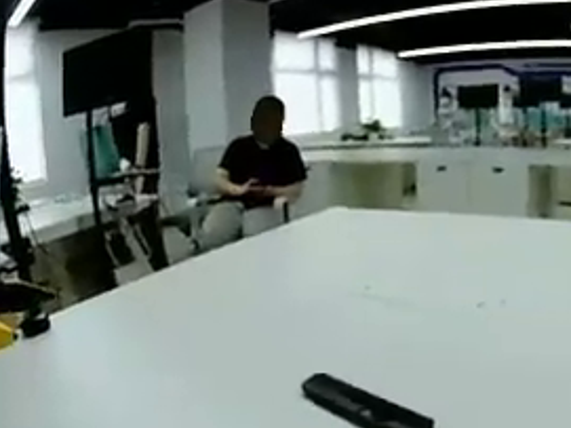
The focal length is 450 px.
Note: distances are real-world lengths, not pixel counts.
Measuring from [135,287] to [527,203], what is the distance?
2280 mm

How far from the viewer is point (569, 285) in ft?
1.92

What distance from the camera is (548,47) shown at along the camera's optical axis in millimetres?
4124

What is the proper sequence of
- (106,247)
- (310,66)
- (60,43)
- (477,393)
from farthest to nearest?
(310,66) → (60,43) → (106,247) → (477,393)

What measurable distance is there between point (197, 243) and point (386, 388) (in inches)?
85.74

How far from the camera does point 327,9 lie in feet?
14.68

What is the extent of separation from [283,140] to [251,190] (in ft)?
1.04

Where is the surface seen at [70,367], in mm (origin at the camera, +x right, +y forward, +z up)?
(-321, 557, -205)

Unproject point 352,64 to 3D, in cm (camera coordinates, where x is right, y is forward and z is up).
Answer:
(71.5, 494.5, 174.5)

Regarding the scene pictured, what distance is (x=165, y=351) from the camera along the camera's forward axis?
58.2 cm

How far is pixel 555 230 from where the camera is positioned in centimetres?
87.3

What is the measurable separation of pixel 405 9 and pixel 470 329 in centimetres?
447.2

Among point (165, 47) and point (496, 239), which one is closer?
point (496, 239)

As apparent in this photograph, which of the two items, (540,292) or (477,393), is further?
(540,292)

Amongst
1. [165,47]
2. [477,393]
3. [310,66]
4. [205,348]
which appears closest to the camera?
[477,393]

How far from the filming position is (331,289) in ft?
2.38

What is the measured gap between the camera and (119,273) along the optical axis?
7.538 feet

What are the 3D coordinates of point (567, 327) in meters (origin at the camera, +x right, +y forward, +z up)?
(0.350, 0.465, -0.147)

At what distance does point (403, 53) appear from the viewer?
15.723ft

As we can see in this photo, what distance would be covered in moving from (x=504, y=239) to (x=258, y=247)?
0.56 meters

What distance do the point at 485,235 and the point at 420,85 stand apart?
4386 millimetres

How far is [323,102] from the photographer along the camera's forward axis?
195.90 inches

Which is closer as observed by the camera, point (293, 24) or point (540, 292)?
point (540, 292)
